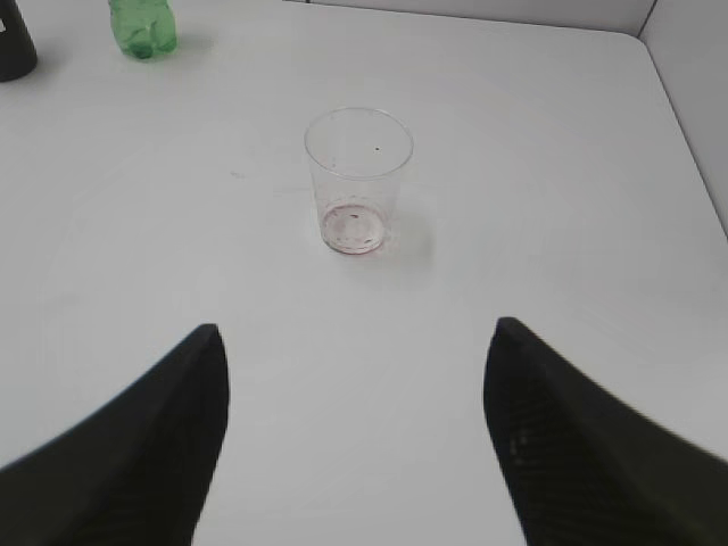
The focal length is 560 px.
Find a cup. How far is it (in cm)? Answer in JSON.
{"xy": [360, 148], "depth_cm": 42.0}
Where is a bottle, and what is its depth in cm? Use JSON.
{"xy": [142, 23], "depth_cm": 52.9}
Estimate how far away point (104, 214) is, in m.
0.42
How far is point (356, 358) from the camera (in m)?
0.36
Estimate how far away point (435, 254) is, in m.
0.42
